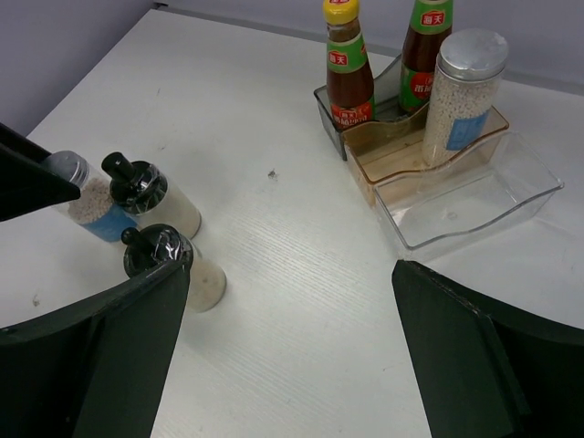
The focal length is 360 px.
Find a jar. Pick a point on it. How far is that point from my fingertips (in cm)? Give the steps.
Where the fingertips would meet: at (288, 268), depth ≈ 14.9 cm
Jar: at (471, 59), depth ≈ 30.6 cm
Ahead = object depth - fingertip depth = 30.6 - 14.9 = 15.7 cm
Right of the fingertips ≈ 15.7 cm
Down from the fingertips ≈ -15.6 cm
Total distance = √(ahead² + right² + down²) = √(15.7² + 15.7² + (-15.6)²) = 27.1 cm
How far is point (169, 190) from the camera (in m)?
0.399
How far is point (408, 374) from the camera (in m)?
0.340
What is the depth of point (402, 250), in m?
0.351
